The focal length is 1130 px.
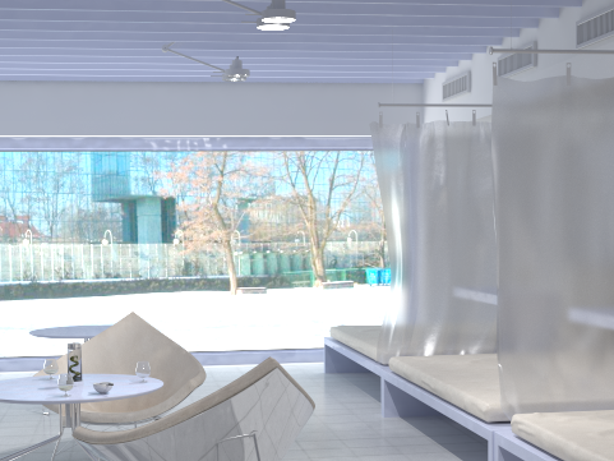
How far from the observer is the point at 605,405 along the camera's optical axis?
16.8 ft

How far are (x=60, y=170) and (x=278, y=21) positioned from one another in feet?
19.9

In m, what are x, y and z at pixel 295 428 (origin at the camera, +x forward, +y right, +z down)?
(4.29, -0.04, 0.76)

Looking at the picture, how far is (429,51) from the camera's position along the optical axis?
828cm

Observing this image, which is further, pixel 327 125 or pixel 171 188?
pixel 171 188

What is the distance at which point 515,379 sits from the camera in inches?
196

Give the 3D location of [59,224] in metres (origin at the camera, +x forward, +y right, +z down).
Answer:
(11.34, -2.48, -0.06)

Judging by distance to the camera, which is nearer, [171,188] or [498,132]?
[498,132]

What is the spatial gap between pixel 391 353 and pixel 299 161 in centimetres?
480

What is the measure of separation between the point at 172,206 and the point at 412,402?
5004 mm

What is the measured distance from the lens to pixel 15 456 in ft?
15.8

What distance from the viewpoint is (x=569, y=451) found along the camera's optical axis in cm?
418

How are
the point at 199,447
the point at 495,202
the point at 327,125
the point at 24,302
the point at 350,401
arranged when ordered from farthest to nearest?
the point at 24,302, the point at 327,125, the point at 350,401, the point at 495,202, the point at 199,447

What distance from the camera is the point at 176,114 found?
9.75 meters

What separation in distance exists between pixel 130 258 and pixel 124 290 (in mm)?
330

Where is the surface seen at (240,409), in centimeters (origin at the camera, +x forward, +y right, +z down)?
(398, -24, 63)

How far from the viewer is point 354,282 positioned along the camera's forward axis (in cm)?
1182

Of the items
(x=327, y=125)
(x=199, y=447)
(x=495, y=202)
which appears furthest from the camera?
(x=327, y=125)

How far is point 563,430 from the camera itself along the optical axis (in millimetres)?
4434

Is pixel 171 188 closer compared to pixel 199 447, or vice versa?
pixel 199 447

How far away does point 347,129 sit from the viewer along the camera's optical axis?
999 cm

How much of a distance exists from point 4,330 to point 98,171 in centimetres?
184

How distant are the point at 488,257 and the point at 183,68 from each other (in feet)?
10.3
